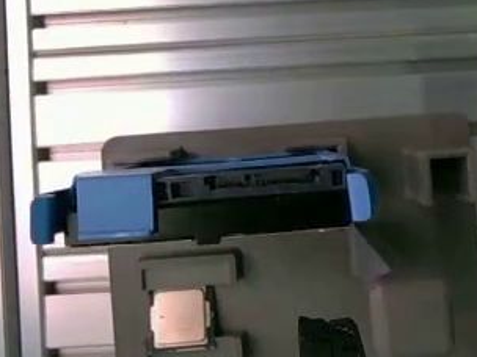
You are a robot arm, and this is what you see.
A grasp on the square silver processor chip requires a jaw opening of about 3.3 centimeters.
In camera coordinates, the square silver processor chip has a depth of 35.0 centimeters.
